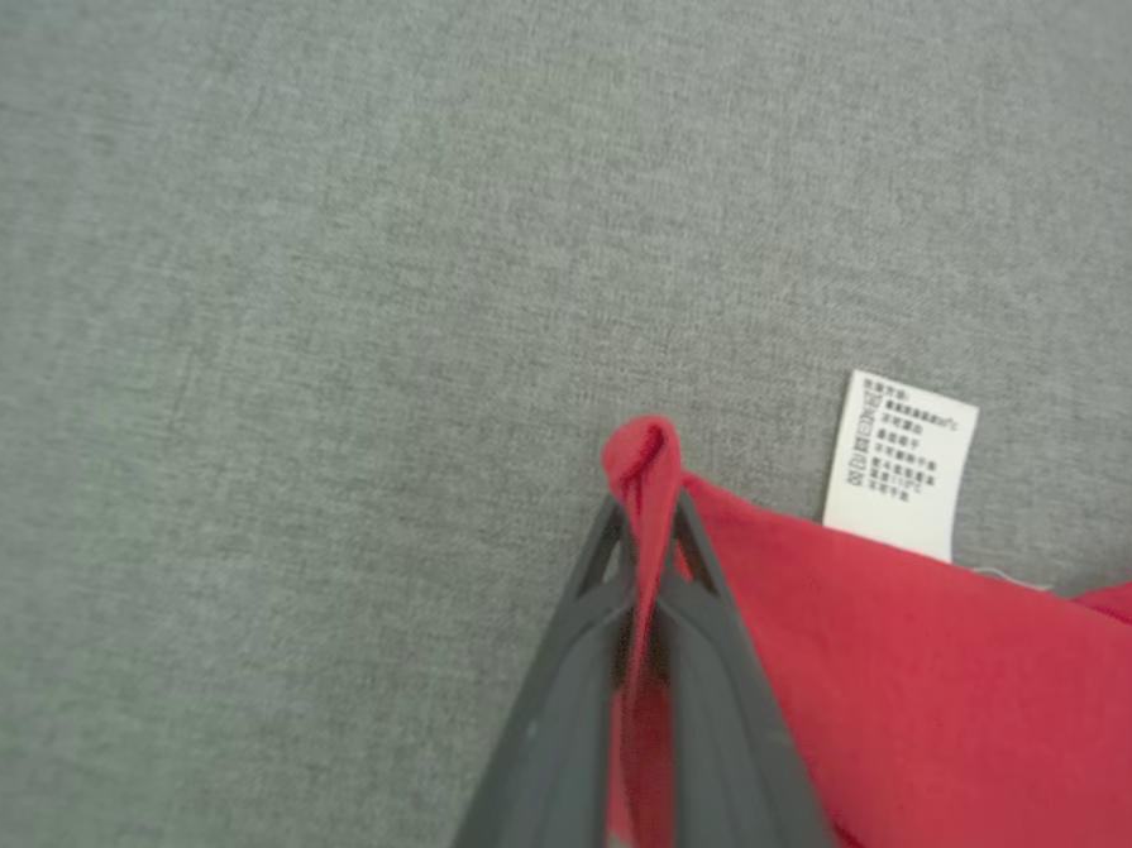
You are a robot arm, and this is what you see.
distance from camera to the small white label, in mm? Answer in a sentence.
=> Seen from the camera, the small white label lies at a depth of 111 millimeters.
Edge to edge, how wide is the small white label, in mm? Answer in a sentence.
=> The width across the small white label works out to 24 millimeters.
